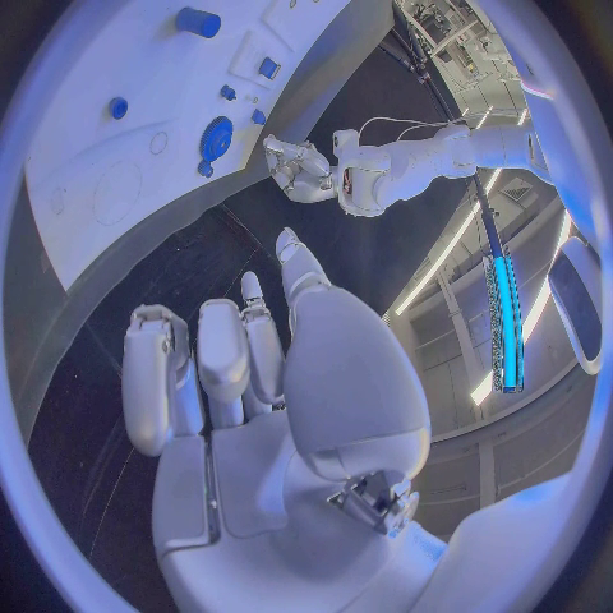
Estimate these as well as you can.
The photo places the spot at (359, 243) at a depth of 109.2 cm.
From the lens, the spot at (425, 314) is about 236.3 cm away.
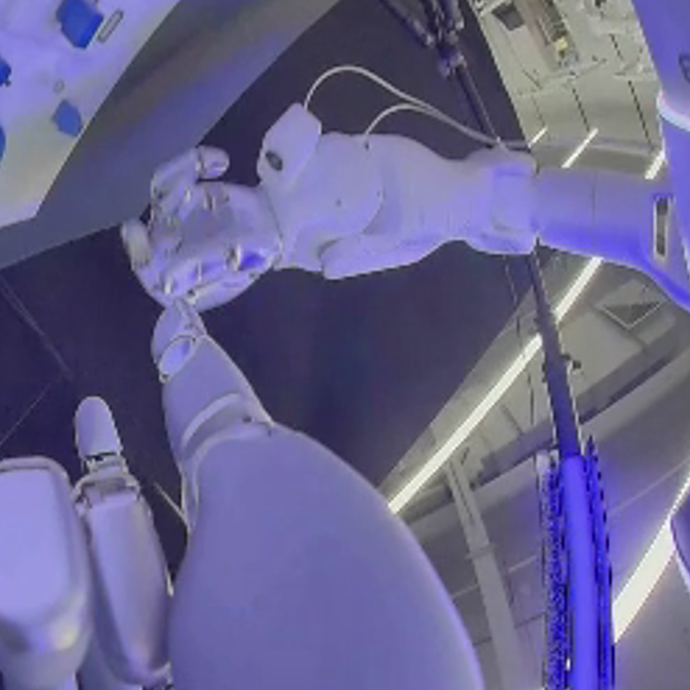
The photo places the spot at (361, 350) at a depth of 127.5 cm.
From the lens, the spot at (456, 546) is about 284.1 cm away.
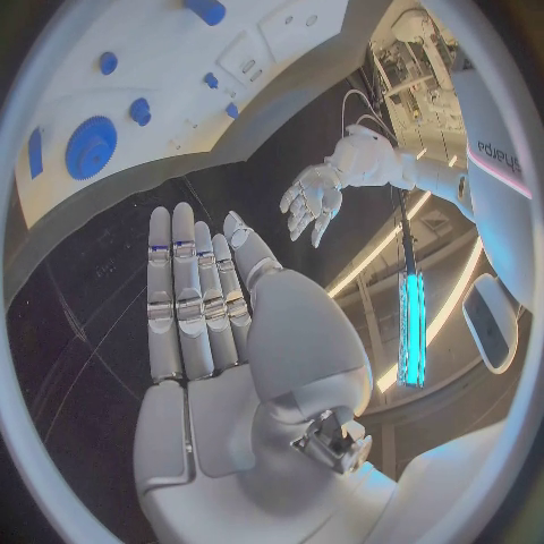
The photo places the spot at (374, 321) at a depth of 206.9 cm.
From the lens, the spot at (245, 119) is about 33.3 cm away.
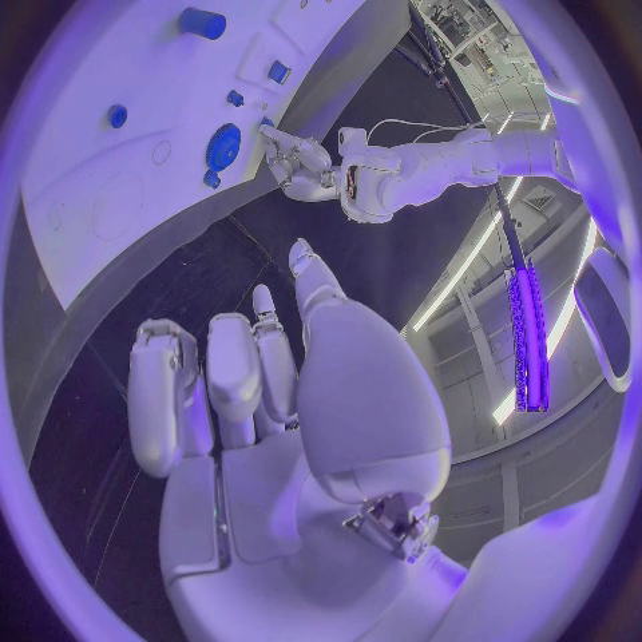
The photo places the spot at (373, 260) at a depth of 110.8 cm.
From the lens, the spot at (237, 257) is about 78.7 cm away.
